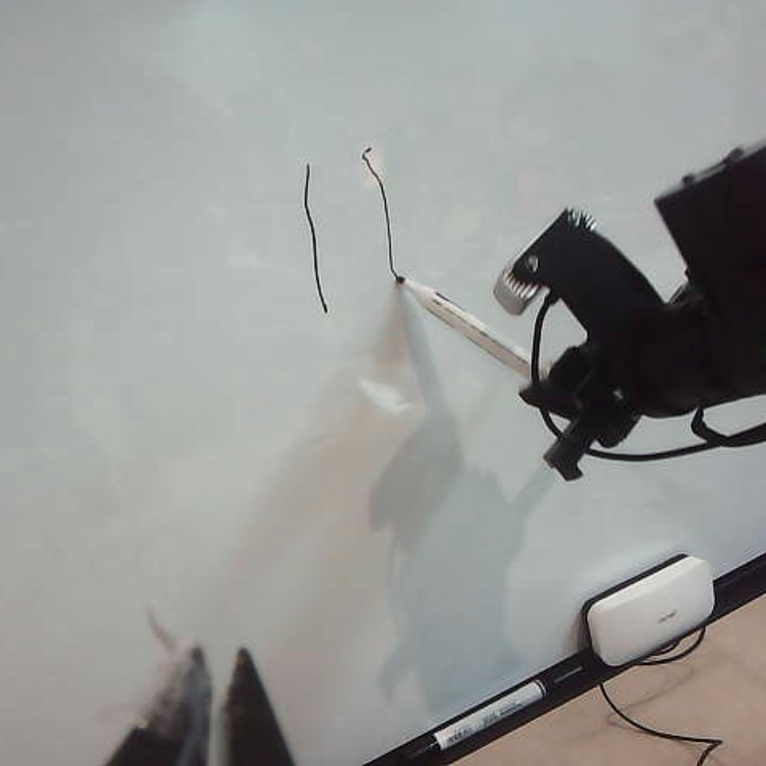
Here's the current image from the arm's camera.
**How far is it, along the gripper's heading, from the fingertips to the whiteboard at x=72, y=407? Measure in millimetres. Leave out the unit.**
347

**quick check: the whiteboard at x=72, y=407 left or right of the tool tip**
left

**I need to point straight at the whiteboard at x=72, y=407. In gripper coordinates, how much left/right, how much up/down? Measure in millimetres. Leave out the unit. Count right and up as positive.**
[-136, -167]

